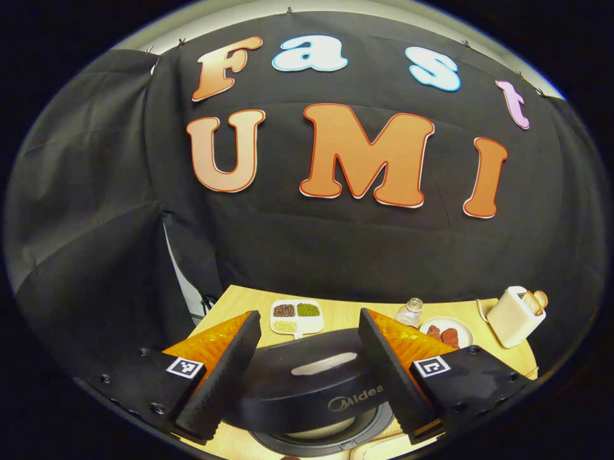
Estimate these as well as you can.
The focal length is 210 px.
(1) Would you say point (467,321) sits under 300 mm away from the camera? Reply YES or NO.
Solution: NO
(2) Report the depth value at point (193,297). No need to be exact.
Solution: 99 cm
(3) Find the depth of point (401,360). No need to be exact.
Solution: 7 cm
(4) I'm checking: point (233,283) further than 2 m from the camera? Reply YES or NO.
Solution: NO
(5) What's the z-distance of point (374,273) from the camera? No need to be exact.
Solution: 67 cm
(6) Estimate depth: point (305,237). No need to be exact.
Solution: 66 cm
